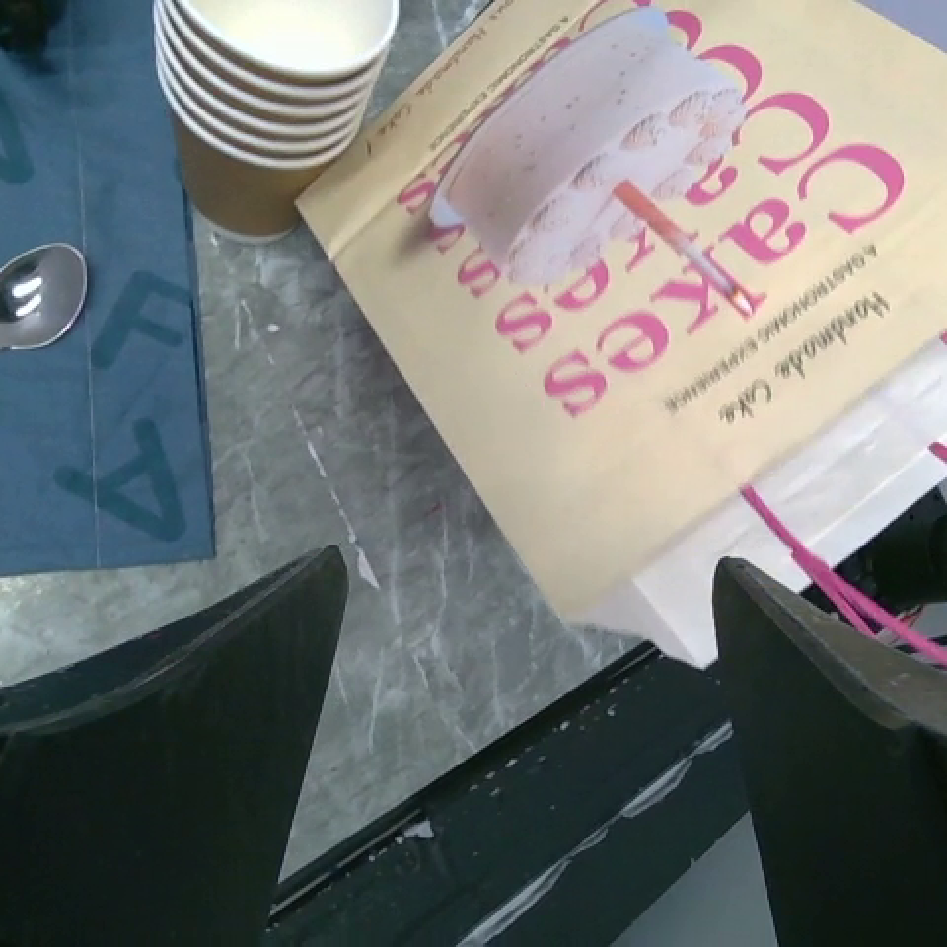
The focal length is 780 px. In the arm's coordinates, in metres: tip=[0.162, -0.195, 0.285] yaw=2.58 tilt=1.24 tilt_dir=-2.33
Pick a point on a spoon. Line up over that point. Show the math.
Spoon: pixel (32, 300)
Going straight down, the gripper lands at: (271, 656)
Gap right in the picture ≈ -0.129 m
Gap up in the picture ≈ 0.152 m
Picture right, in the arm's axes = (cos(yaw), sin(yaw)) = (cos(2.58), sin(2.58)) = (-0.846, 0.533)
Picture up, in the arm's axes = (-sin(yaw), cos(yaw)) = (-0.533, -0.846)
Move = gap right × picture right + gap up × picture up = -0.129 × (-0.846, 0.533) + 0.152 × (-0.533, -0.846) = (0.028, -0.197) m
New position = tip + move = (0.162, -0.195) + (0.028, -0.197) = (0.190, -0.392) m
Length of the move = √(0.028² + (-0.197)²) = 0.199 m
Lined up before the move (within 0.02 m)? 0.199 ≥ 0.02, so no
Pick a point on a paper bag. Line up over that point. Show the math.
Paper bag: pixel (839, 168)
Going straight down, the gripper lands at: (271, 656)
Gap right in the picture ≈ 0.111 m
Gap up in the picture ≈ 0.143 m
Picture right, in the arm's axes = (cos(yaw), sin(yaw)) = (cos(2.58), sin(2.58)) = (-0.846, 0.533)
Picture up, in the arm's axes = (-sin(yaw), cos(yaw)) = (-0.533, -0.846)
Move = gap right × picture right + gap up × picture up = 0.111 × (-0.846, 0.533) + 0.143 × (-0.533, -0.846) = (-0.170, -0.062) m
New position = tip + move = (0.162, -0.195) + (-0.170, -0.062) = (-0.008, -0.257) m
Length of the move = √((-0.170)² + (-0.062)²) = 0.181 m
Lined up before the move (within 0.02 m)? 0.181 ≥ 0.02, so no
